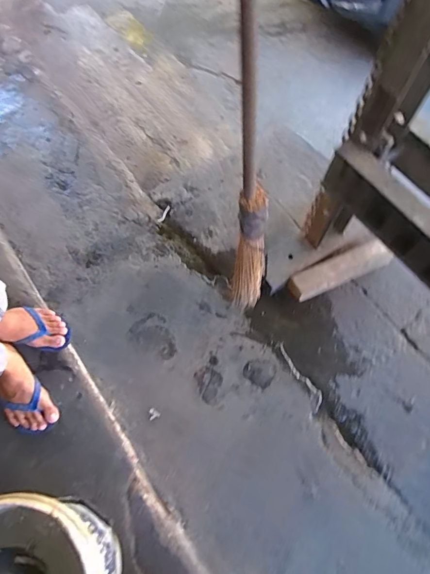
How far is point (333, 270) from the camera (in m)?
1.247
